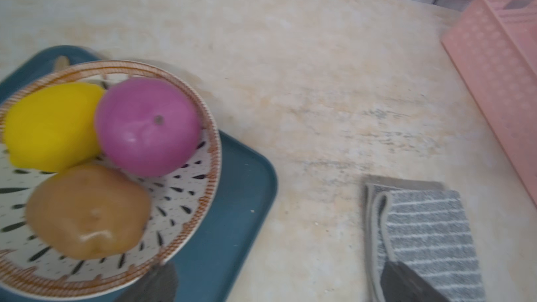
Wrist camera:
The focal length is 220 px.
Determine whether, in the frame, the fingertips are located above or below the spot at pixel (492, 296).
Above
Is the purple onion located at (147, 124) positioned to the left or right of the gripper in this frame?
left
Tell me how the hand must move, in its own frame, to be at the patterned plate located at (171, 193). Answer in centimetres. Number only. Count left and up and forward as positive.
[+9.8, -6.0, +11.3]
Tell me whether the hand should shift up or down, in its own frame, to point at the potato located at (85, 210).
down
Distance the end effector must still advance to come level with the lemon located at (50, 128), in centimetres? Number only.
10.5
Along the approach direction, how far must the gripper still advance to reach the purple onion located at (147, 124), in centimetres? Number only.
10.0
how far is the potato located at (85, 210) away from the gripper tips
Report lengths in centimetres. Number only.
15.5
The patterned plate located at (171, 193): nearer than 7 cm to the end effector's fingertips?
No
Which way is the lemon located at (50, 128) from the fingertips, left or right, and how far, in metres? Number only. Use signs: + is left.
+0.182
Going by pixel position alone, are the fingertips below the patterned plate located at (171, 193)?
Yes
